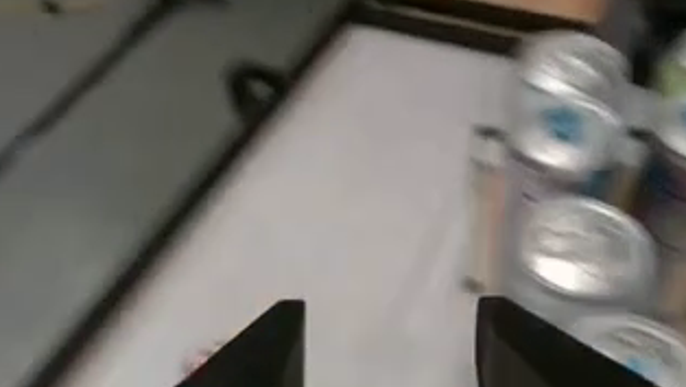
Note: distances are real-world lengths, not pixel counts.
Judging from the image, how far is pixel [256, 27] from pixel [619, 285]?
2209 millimetres.
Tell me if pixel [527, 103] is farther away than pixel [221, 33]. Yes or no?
No.
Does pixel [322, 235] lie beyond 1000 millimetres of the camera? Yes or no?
No.
